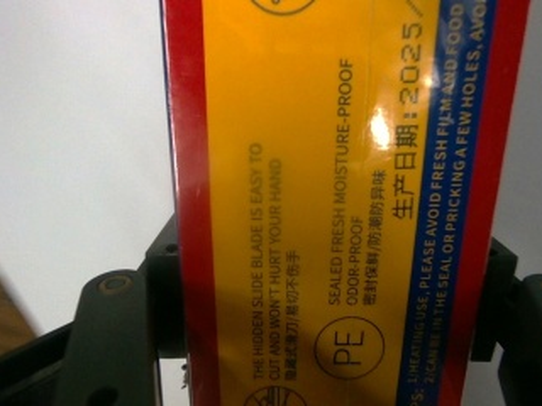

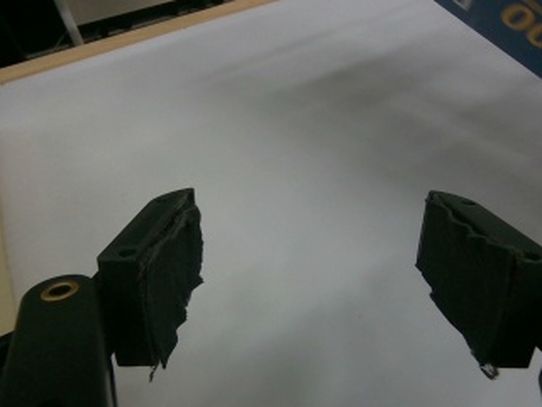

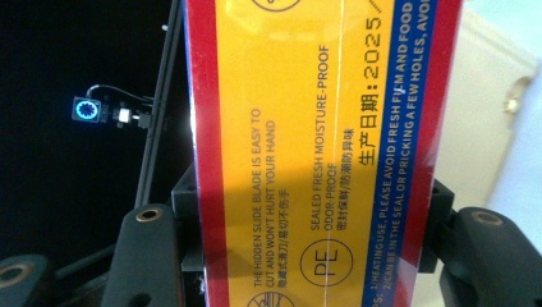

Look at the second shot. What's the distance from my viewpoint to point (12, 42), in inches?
59.0 inches.

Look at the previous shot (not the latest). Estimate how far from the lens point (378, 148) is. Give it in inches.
10.5 inches.

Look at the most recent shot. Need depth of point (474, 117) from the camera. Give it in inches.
9.4 inches.

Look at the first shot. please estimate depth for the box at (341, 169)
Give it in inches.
2.5 inches.

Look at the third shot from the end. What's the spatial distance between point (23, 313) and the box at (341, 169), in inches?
9.1 inches.

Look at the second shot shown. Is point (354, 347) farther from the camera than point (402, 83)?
No.

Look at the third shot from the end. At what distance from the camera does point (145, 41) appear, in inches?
6.3 inches.

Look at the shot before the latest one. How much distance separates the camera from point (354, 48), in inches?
14.8 inches.

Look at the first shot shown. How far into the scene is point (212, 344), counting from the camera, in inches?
2.9 inches.

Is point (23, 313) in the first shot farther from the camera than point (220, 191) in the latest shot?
Yes.

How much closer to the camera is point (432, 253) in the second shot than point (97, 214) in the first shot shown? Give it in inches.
3.5 inches.

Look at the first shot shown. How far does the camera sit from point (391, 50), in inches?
2.3 inches.

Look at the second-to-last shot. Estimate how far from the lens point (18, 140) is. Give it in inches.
12.1 inches.

